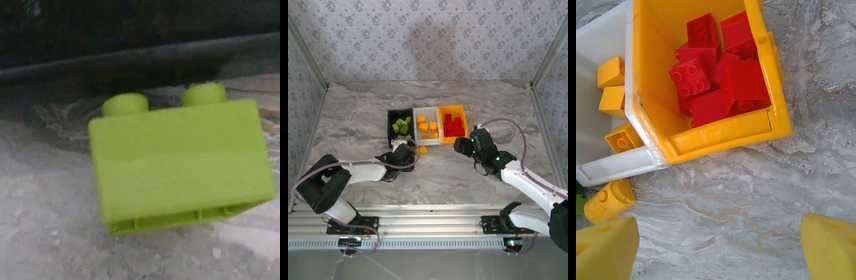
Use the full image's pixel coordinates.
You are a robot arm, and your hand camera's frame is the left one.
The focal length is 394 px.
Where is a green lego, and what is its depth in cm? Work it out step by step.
Position in the image: (180, 166)
Opposite edges: (95, 175), (265, 141)
Size in pixels = sqrt((265 - 95)^2 + (175 - 141)^2) = 173 px
Physical size: about 3.1 cm
Depth = focal length * physical size / size in pixels = 394 * 3.1 / 173 = 7.1 cm
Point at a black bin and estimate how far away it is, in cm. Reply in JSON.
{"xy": [70, 16], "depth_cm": 6.9}
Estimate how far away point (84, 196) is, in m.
0.10
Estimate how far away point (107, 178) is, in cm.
7.0
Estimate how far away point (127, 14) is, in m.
0.07
